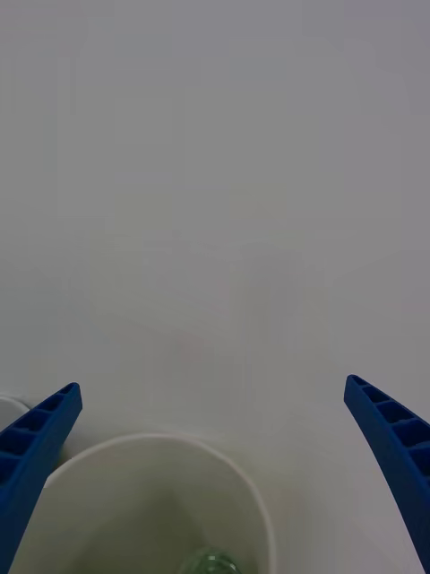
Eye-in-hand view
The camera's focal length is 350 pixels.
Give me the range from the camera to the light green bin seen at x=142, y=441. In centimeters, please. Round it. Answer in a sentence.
The camera is separated from the light green bin seen at x=142, y=441 by 35 centimeters.
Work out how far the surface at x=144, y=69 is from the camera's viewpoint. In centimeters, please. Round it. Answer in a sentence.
The photo places the surface at x=144, y=69 at a depth of 30 centimeters.
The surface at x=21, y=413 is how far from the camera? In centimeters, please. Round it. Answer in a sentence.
The distance from the camera to the surface at x=21, y=413 comes out to 38 centimeters.
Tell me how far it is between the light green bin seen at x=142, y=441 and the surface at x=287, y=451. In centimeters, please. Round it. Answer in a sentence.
The distance of the light green bin seen at x=142, y=441 from the surface at x=287, y=451 is about 14 centimeters.
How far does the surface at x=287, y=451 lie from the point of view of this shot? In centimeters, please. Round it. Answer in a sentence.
Seen from the camera, the surface at x=287, y=451 lies at a depth of 34 centimeters.
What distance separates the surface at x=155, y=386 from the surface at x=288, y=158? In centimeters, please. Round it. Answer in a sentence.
distance from the surface at x=155, y=386 to the surface at x=288, y=158 is roughly 24 centimeters
